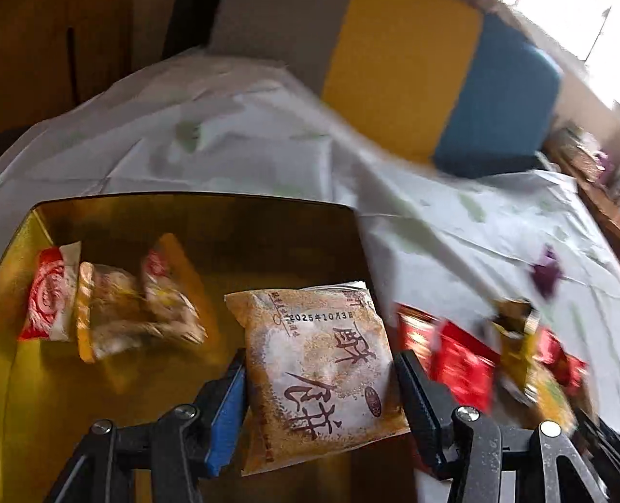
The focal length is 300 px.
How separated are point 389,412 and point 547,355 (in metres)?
0.243

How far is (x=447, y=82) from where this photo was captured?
27.51 inches

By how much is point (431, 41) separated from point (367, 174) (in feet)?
2.165

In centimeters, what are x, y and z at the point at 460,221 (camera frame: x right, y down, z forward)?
(18.7, -4.1, 33.6)

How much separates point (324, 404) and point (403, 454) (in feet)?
0.228

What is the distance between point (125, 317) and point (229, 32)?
2.855ft

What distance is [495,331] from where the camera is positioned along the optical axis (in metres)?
0.216

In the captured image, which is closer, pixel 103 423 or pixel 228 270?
pixel 103 423

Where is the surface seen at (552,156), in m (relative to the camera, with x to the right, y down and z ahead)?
(0.969, -0.418, 0.859)

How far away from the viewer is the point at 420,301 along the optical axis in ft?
0.785

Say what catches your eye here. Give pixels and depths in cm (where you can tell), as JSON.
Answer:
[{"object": "pale crumb-cake packet", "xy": [315, 374], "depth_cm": 9.7}, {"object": "gold box", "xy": [13, 422]}]

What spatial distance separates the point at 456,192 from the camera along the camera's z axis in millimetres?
381

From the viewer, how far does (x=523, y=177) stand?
0.736 m

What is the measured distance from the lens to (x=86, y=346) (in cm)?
13.6

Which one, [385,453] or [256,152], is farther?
[256,152]

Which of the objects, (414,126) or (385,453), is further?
(414,126)

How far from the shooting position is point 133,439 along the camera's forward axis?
2.36 inches

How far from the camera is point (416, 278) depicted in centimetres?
25.5
